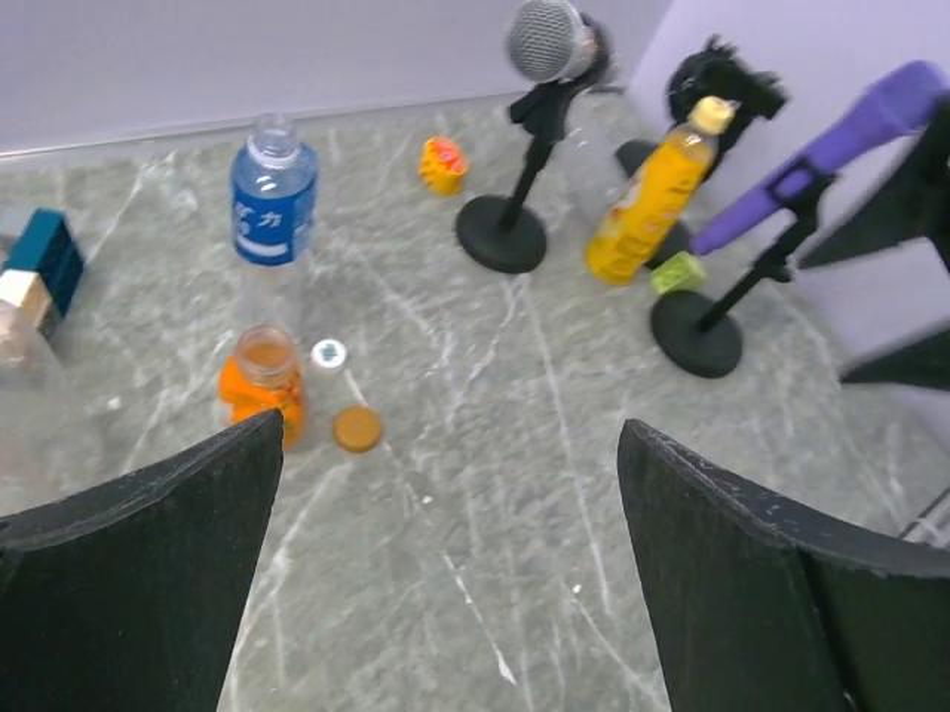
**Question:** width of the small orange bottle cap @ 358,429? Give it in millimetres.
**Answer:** 39 mm

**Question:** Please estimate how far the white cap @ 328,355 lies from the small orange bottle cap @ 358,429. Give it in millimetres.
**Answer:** 77 mm

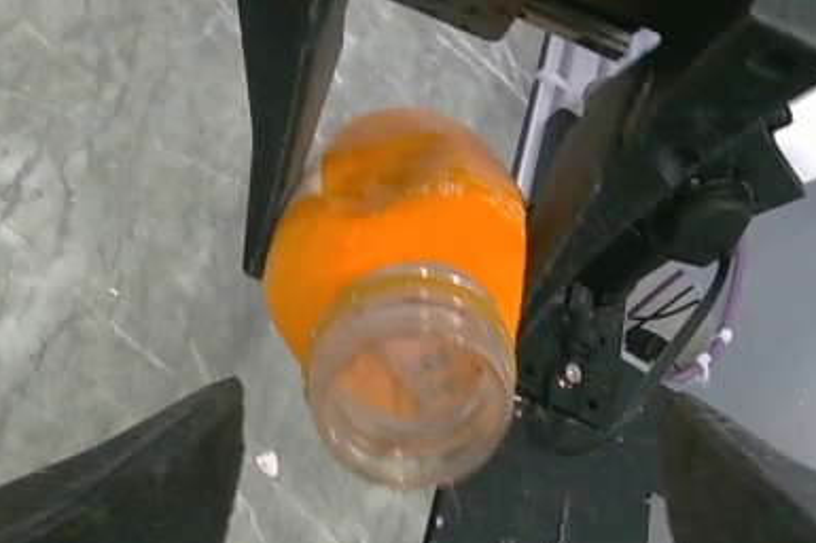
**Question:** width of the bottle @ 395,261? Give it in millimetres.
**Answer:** 56 mm

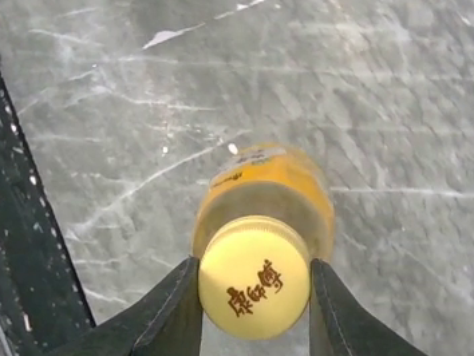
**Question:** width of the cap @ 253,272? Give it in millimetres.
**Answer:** 28 mm

